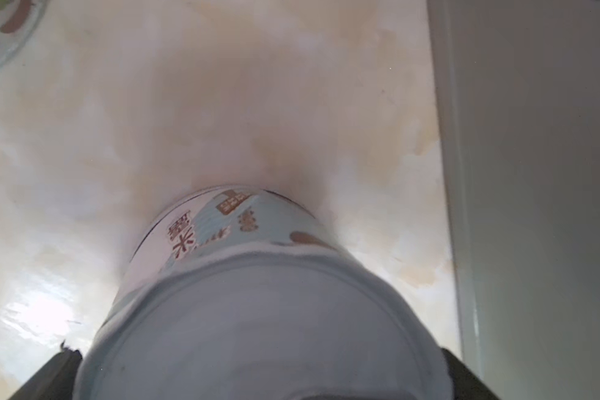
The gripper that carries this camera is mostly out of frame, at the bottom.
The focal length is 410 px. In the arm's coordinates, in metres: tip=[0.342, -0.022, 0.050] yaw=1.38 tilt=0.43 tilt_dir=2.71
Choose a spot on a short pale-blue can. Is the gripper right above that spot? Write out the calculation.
Short pale-blue can: at (257, 397)
Spot straight below the gripper: (243, 379)
Gap right in the image ≈ -0.001 m
Gap up in the image ≈ 0.014 m, after correcting for the viewing angle (in raw pixels, the point is below the landing spot)
Image right, in the arm's axes = (cos(yaw), sin(yaw)) = (cos(1.38), sin(1.38)) = (0.190, 0.982)
Image up, in the arm's axes = (-sin(yaw), cos(yaw)) = (-0.982, 0.190)
Move = gap right × image right + gap up × image up = -0.001 × (0.190, 0.982) + 0.014 × (-0.982, 0.190) = (-0.014, 0.002) m
New position = tip + move = (0.342, -0.022) + (-0.014, 0.002) = (0.328, -0.020) m
Distance to move = √((-0.014)² + 0.002²) = 0.014 m
Lined up (within 0.02 m)? 0.014 < 0.02, so yes
